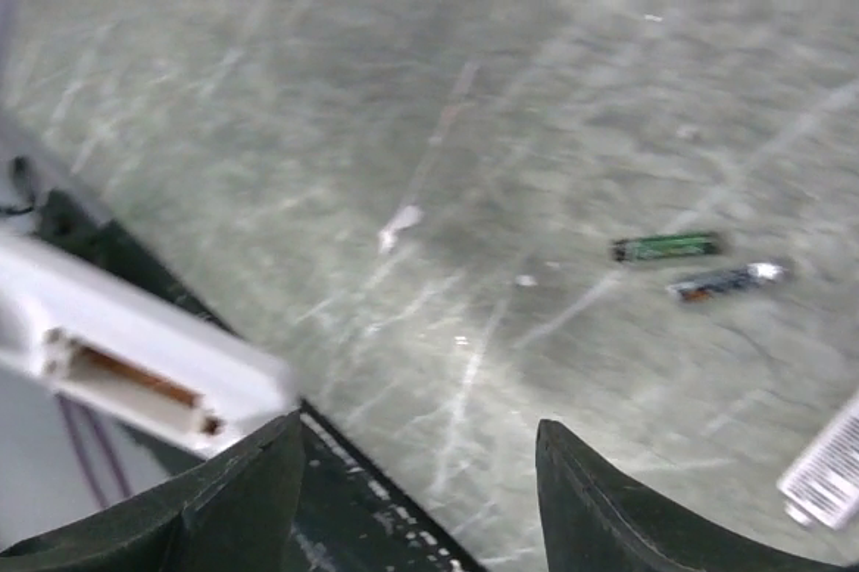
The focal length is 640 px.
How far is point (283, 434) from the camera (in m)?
0.133
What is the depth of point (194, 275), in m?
0.448
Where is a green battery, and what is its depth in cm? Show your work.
Pixel: (692, 243)
Opposite edges: (612, 251), (723, 241)
Size in pixels = sqrt((723 - 612)^2 + (251 - 241)^2) = 111 px
Real size: about 4.5 cm
Distance from the camera = focal length * real size / size in pixels = 640 * 4.5 / 111 = 25.9 cm
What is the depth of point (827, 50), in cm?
23.9
